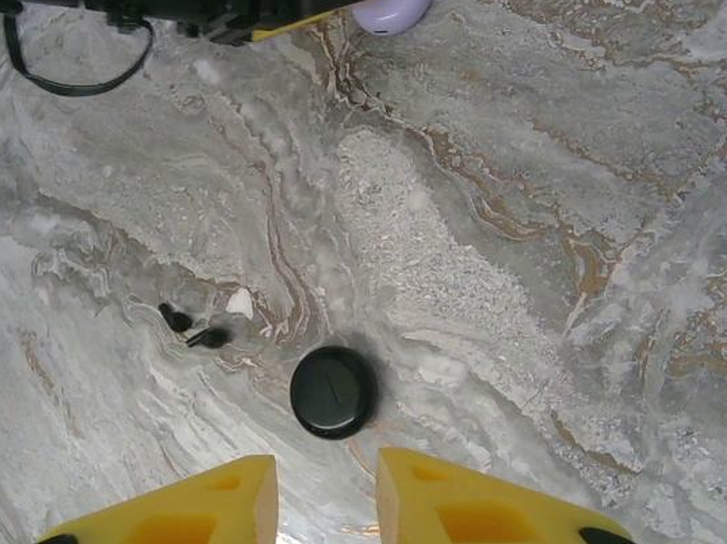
Operator: If the black round disc were slid straight toward the small dark earbud at (178, 321), would it move right or left across the image? Format: JSON
Robot: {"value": "left"}
Operator: Imagine a barrier running down the right edge of the frame. Which would be nearer to it sideways, the small dark earbud at (178, 321) or the black round disc? Format: JSON
Robot: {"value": "the black round disc"}
